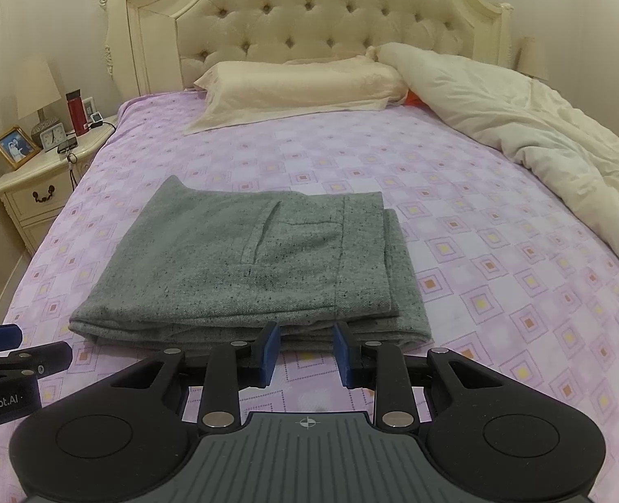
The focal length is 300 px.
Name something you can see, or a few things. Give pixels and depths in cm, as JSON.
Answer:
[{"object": "cream duvet", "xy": [514, 122], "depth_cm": 53.9}]

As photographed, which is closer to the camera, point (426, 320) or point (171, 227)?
point (426, 320)

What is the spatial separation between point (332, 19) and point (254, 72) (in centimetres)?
49.1

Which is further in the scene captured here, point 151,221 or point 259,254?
point 151,221

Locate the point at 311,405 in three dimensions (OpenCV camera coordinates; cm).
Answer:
(0.2, 10.7, 19.3)

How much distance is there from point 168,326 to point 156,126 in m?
0.771

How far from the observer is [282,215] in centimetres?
29.7

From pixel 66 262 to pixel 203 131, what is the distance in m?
0.463

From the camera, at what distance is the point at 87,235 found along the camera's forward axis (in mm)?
363

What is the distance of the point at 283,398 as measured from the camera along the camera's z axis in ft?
0.647

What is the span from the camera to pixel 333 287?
0.225 m

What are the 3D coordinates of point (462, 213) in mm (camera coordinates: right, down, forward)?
(207, -52, 374)

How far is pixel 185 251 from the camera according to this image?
25.6cm

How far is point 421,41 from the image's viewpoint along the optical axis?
3.333 ft

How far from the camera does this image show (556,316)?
233mm

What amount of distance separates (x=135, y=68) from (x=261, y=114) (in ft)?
2.188

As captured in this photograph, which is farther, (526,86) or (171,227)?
(526,86)

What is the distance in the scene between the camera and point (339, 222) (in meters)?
0.284
